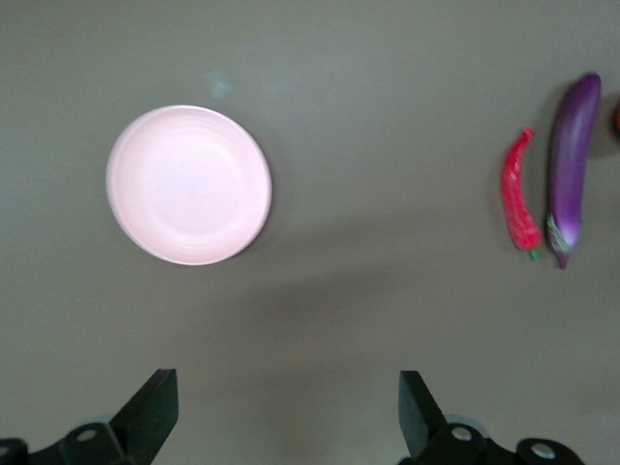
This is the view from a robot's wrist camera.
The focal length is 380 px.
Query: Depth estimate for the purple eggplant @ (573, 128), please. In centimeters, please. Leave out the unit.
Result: 45.4
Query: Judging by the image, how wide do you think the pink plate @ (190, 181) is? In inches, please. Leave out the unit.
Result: 7.9
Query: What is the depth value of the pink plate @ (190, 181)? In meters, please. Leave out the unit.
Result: 0.479
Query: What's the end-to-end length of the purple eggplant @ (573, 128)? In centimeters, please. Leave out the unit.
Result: 22.4
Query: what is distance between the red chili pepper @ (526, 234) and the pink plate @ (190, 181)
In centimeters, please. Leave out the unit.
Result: 44.8
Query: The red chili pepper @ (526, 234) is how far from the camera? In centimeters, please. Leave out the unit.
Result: 50.0
